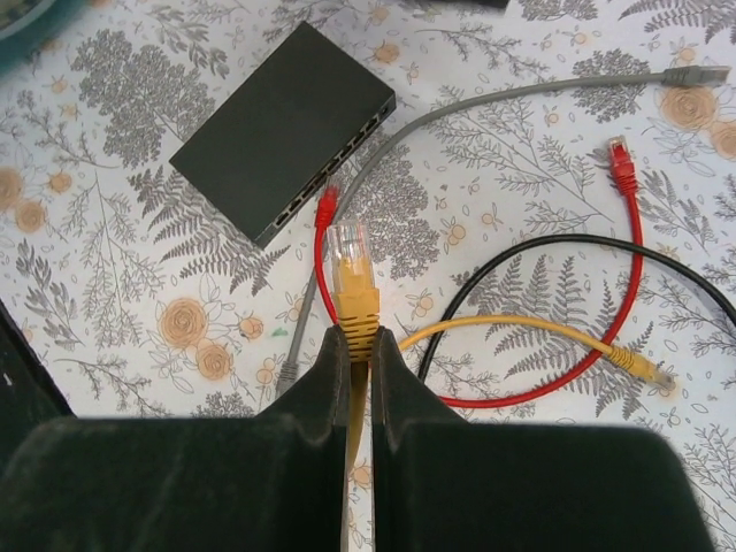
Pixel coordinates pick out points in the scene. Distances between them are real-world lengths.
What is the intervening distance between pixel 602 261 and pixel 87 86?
462mm

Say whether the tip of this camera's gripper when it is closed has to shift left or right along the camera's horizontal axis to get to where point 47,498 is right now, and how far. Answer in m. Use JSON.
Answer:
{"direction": "left", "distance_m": 0.021}

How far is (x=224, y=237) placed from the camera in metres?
0.367

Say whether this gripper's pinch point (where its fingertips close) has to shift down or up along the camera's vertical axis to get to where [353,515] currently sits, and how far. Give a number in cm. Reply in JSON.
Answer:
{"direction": "down", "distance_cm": 15.0}

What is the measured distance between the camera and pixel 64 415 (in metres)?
0.361

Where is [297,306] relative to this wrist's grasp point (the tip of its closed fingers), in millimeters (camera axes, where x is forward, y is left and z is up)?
(203, 54, -1)

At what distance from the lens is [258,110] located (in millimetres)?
355

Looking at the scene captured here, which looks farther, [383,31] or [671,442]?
[383,31]

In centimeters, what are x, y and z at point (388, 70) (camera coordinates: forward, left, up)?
(37.4, -1.6, 17.5)

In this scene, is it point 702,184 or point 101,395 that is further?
point 101,395

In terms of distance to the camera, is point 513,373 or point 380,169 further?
point 380,169

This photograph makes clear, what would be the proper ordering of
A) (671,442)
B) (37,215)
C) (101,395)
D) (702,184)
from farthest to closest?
1. (37,215)
2. (101,395)
3. (702,184)
4. (671,442)

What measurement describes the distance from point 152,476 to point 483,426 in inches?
0.97

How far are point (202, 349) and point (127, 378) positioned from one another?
6.7 cm

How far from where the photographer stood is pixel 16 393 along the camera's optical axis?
1.209 ft

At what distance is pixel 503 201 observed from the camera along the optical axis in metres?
0.346

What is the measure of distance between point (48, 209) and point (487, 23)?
16.02 inches

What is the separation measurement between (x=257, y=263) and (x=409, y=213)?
0.128m

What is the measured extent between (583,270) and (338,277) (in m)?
0.254

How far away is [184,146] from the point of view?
1.175 ft

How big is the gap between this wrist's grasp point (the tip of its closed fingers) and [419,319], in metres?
0.195

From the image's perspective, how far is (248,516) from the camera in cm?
3.1

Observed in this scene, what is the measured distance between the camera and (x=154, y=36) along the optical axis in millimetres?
406

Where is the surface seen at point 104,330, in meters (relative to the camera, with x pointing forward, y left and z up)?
(0.367, 0.216, -0.041)

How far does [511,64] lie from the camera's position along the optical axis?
14.28 inches

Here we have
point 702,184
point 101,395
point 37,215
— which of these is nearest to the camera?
point 702,184

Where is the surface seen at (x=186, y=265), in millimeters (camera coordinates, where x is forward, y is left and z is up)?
(367, 148, 13)
